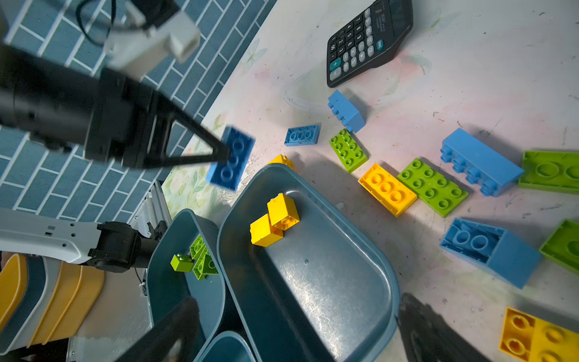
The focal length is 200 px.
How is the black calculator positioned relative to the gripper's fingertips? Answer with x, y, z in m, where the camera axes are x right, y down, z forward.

[0.117, -0.271, 0.237]

